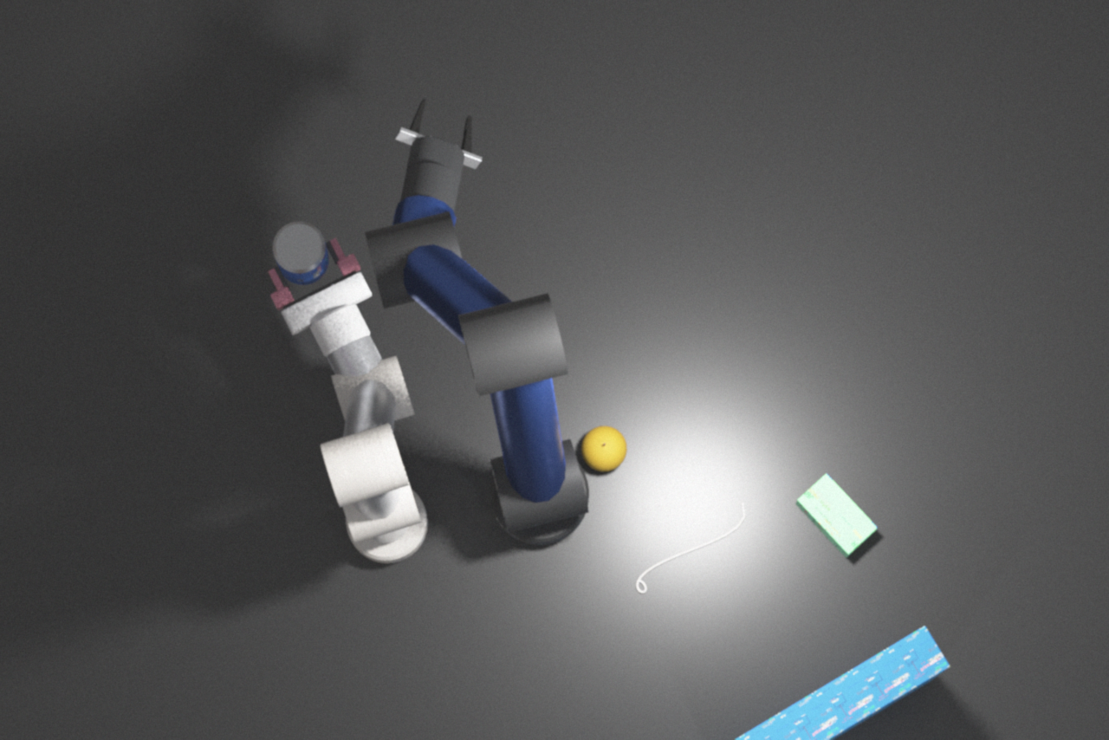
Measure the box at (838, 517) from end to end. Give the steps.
Actual span ~ 9.7 cm
Opposite edges: (810, 487), (861, 542)
Span in pixels = sqrt((861 - 810)**2 + (542 - 487)**2) = 75 px
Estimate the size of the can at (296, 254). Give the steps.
Actual span ~ 6.4 cm
Opposite edges: (277, 261), (325, 244)
Span in pixels = sqrt((325 - 277)**2 + (261 - 244)**2) = 51 px
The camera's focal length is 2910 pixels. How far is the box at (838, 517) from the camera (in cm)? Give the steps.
Depth = focal length * actual span / span in pixels = 2910 * 9.7 / 75 = 376.4 cm
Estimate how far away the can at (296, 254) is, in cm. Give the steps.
Depth = focal length * actual span / span in pixels = 2910 * 6.4 / 51 = 365.2 cm
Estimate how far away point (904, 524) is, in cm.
379.8
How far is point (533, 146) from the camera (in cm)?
390.0
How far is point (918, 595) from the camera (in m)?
3.780
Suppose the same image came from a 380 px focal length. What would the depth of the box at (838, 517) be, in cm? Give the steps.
Depth = focal length * actual span / span in pixels = 380 * 9.7 / 75 = 49.1 cm
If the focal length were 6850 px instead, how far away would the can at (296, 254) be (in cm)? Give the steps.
Depth = focal length * actual span / span in pixels = 6850 * 6.4 / 51 = 859.6 cm
